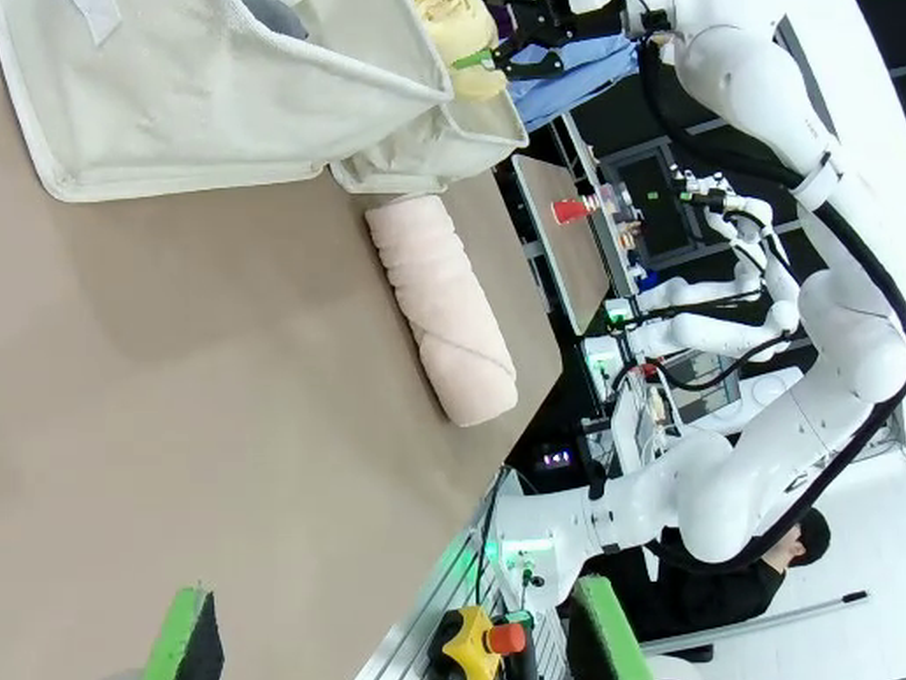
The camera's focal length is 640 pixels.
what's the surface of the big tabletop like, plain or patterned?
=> plain tan, no pattern
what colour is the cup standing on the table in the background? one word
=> red
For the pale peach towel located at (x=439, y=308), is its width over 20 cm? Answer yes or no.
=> no
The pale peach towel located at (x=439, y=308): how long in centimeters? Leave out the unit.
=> 21.1
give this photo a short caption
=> robot arms working at a table with fabric bins
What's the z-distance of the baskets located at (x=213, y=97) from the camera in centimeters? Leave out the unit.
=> 25.1
